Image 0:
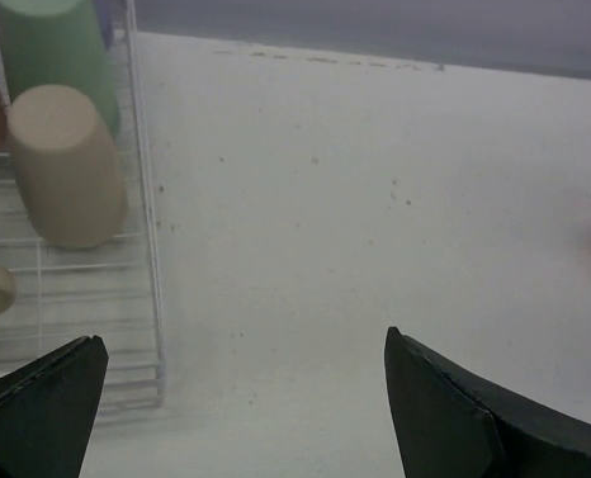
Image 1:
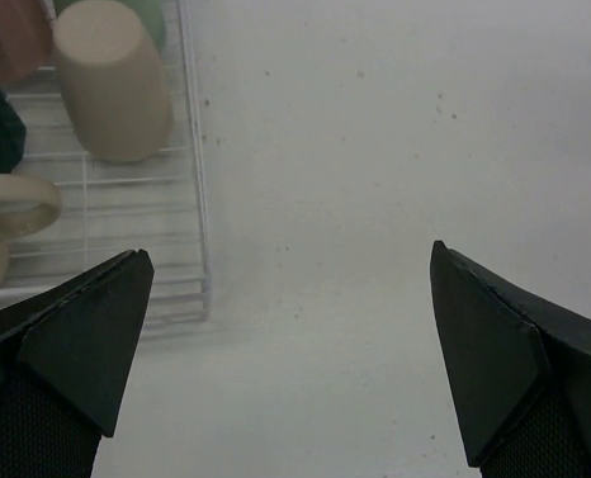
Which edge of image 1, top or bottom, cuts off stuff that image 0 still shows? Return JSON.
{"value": "top"}

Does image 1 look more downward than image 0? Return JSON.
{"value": "yes"}

